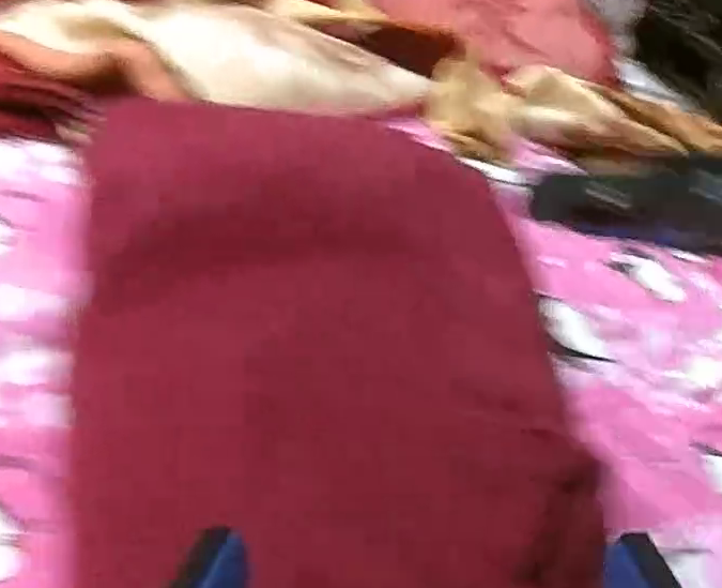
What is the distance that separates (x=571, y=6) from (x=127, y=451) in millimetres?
920

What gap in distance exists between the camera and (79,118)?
32.3 cm

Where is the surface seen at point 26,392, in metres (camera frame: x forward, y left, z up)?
(0.240, 0.137, -0.036)

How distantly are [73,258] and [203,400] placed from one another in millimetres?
121

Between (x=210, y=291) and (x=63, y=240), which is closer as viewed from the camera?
(x=210, y=291)

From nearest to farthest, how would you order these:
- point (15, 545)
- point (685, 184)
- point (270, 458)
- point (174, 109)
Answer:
point (685, 184)
point (270, 458)
point (15, 545)
point (174, 109)

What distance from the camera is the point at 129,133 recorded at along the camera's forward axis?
0.248m

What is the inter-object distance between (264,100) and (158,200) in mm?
142

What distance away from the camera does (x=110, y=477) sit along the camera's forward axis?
17.6 cm

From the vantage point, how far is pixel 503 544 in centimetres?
18.5

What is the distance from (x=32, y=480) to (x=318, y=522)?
0.411ft

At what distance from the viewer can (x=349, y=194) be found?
24.0 cm

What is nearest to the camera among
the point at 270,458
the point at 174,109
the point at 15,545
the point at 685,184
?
the point at 685,184

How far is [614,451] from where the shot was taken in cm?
28.0

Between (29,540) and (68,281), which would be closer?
(29,540)

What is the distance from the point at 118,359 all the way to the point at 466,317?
0.395 feet

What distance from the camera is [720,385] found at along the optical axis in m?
0.361

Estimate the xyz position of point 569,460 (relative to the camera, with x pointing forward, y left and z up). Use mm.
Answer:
(206, -69, -55)

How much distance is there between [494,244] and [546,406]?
0.071 meters

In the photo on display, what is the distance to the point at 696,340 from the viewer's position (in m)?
0.374

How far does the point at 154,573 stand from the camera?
159mm

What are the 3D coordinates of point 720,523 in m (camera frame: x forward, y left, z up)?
(0.276, -0.178, -0.111)

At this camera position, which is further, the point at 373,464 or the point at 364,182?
the point at 364,182
